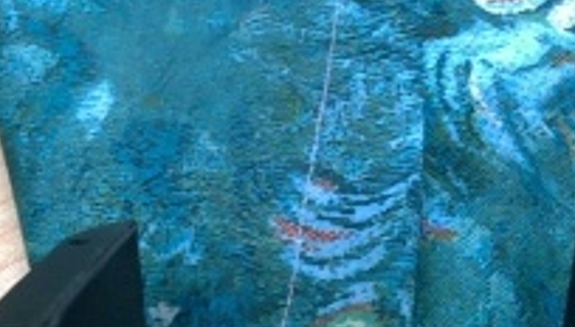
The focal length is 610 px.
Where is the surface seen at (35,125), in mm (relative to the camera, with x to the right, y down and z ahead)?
(-49, -7, 121)

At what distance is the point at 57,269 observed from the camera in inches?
2.95

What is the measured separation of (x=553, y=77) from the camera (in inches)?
5.00

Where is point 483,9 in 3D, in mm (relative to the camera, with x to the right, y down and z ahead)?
(43, -34, 139)

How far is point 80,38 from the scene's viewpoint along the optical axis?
132mm

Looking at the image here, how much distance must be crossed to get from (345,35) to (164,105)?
0.040m

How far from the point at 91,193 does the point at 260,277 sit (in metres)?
0.035

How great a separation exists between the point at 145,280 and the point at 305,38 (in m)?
0.061

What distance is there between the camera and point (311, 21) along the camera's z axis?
0.436ft

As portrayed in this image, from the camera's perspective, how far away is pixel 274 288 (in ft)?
0.337

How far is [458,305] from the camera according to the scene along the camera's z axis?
4.08 inches

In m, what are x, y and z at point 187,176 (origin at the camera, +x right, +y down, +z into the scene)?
(-0.019, 0.003, 0.114)

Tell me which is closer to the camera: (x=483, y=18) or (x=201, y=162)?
(x=201, y=162)

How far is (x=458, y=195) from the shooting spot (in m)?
0.115

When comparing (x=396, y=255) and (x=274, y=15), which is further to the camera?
(x=274, y=15)

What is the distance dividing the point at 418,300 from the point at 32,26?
96 mm

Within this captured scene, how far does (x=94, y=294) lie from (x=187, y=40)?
0.236ft

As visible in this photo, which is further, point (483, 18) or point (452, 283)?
point (483, 18)

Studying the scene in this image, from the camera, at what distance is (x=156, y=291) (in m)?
0.100

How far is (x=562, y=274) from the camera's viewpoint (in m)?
0.107
